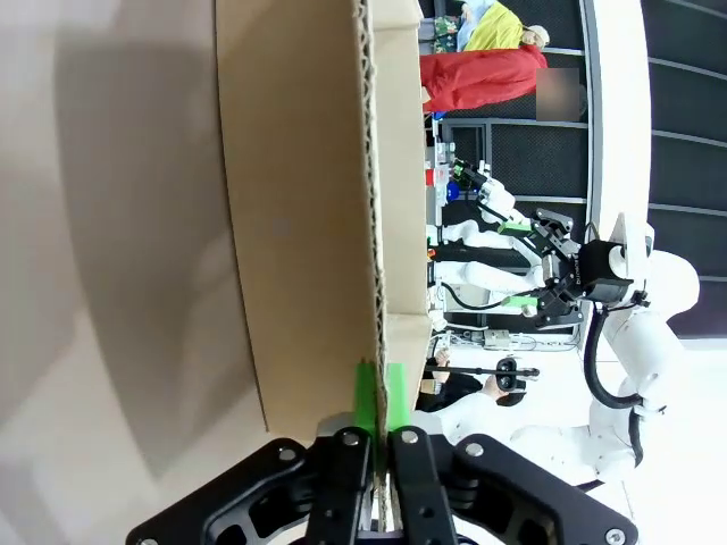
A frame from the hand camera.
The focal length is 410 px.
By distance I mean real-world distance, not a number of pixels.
The point at (637, 36) and the point at (99, 215) are 5055mm apart.
Of the point at (24, 246) and the point at (224, 315), nearest the camera position is the point at (24, 246).
Of the point at (637, 36) and the point at (99, 215), nearest the camera position is the point at (99, 215).
